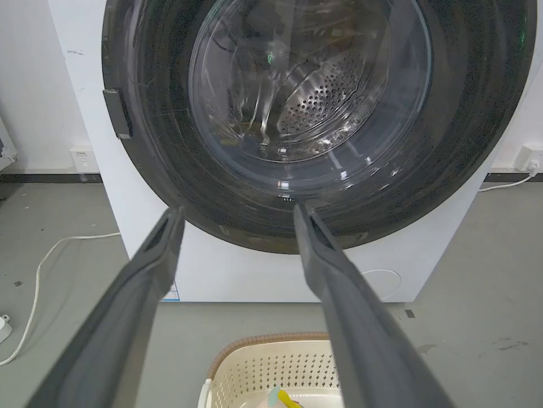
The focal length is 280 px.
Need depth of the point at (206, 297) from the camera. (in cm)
The camera is 59.2 centimeters from the point at (206, 297).

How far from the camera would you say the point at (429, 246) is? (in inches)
Approximately 20.9 inches.

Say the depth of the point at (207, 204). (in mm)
The point at (207, 204) sits about 405 millimeters away.

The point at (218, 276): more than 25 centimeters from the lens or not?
yes

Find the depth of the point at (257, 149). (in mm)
I'd estimate 438 millimeters.

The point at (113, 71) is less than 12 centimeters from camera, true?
no

